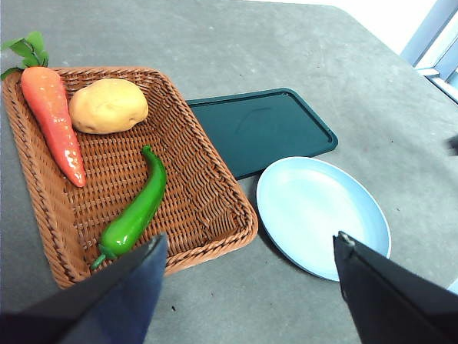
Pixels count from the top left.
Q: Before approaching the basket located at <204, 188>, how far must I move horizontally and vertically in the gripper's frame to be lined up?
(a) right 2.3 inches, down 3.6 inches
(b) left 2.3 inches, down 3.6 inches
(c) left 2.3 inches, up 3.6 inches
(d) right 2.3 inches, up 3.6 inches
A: (b)
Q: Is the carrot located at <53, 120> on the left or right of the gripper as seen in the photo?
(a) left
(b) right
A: (a)
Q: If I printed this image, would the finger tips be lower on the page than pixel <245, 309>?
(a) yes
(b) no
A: (b)
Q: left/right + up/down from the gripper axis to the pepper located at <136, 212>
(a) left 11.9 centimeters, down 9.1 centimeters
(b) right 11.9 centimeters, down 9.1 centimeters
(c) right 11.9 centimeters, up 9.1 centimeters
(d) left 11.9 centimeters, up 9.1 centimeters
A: (a)
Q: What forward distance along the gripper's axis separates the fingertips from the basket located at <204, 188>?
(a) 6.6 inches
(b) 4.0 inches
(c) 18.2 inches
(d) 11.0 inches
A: (d)
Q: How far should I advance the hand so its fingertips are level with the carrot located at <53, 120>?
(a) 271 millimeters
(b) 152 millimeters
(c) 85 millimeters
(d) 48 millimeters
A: (a)
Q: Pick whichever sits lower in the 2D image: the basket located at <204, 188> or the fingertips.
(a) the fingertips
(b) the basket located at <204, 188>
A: (a)
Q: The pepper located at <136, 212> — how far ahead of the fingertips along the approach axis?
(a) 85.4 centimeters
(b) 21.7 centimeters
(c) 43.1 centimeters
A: (b)
